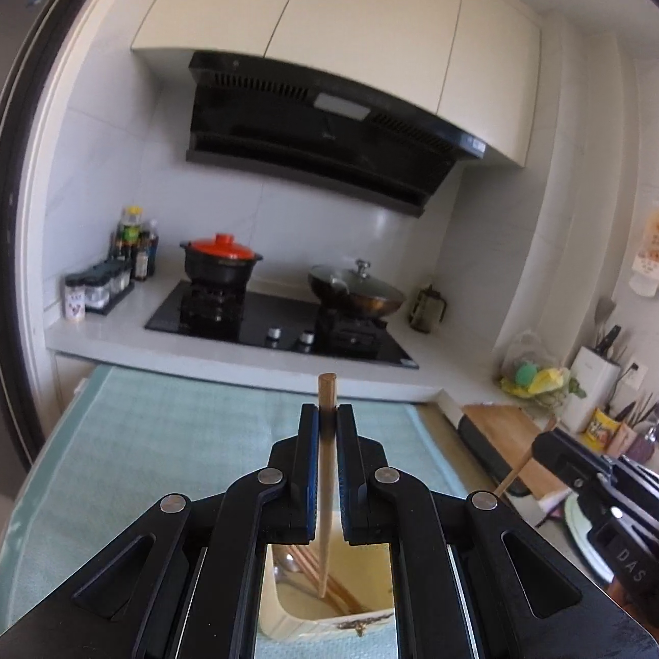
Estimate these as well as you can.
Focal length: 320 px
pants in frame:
N
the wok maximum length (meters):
0.295
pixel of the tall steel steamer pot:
no tall steel steamer pot visible
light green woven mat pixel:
163,419
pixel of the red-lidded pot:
221,261
